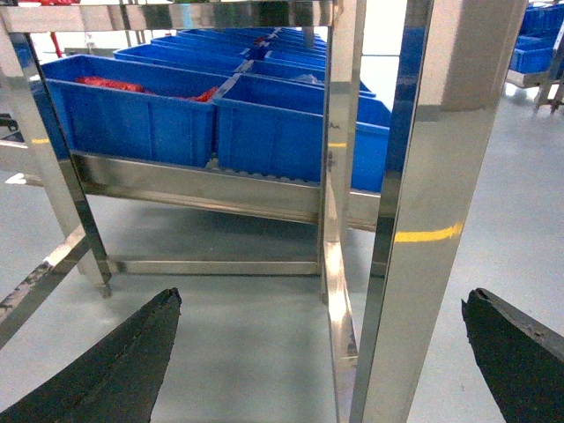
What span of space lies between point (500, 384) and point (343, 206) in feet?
2.21

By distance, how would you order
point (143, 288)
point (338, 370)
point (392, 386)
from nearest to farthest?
point (392, 386)
point (338, 370)
point (143, 288)

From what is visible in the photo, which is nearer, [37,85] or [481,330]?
[481,330]

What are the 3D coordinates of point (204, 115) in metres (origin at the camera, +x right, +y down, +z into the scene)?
(-0.196, -0.239, 0.811)

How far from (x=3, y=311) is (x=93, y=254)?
0.23 metres

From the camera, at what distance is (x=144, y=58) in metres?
1.31

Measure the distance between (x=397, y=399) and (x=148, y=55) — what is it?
1508 mm

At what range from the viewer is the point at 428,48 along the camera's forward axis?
0.521 feet

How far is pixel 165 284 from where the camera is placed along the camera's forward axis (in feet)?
3.10

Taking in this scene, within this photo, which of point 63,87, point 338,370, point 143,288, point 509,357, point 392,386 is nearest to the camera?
point 509,357

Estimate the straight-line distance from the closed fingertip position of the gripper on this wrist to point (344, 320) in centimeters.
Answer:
52.8

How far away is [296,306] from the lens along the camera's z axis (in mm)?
884

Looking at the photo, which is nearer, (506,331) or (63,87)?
(506,331)

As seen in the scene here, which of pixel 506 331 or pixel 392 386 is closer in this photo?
pixel 506 331

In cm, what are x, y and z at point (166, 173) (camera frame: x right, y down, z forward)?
(-29.2, -11.0, 83.5)

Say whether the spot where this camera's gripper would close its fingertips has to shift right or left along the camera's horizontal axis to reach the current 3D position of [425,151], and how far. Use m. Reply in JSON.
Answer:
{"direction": "right", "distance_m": 0.062}

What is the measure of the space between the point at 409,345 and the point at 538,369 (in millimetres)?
196

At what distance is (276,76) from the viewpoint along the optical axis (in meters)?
1.44

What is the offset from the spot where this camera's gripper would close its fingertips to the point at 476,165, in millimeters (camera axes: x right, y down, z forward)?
(90, -51, 83)

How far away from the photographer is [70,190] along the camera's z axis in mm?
750

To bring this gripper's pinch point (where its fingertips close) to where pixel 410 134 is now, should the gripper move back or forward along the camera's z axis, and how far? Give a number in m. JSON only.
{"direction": "forward", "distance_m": 0.078}

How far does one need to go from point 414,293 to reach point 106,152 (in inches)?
33.48

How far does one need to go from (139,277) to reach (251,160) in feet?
1.48

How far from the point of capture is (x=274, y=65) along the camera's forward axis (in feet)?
4.68

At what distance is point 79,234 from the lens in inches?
31.02

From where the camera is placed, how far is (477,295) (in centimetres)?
9.4

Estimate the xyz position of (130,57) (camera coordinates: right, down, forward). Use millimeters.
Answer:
(-569, -583, 1258)
